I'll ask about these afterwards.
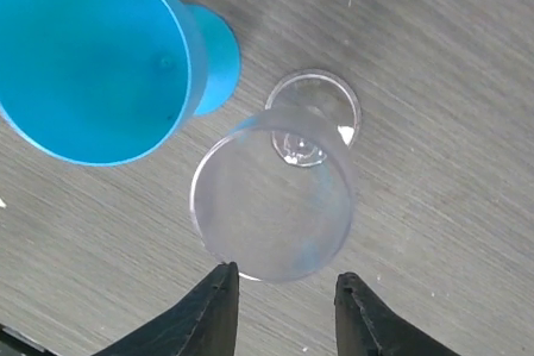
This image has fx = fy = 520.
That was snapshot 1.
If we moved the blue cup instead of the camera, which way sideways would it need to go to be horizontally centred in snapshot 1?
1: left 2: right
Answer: 2
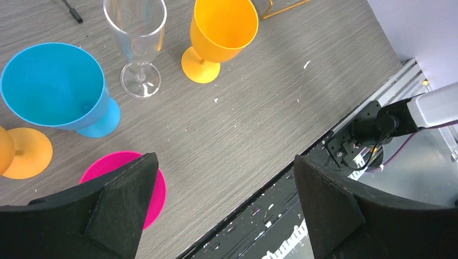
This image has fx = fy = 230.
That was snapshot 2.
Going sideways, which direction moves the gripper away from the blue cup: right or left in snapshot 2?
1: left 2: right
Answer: 2
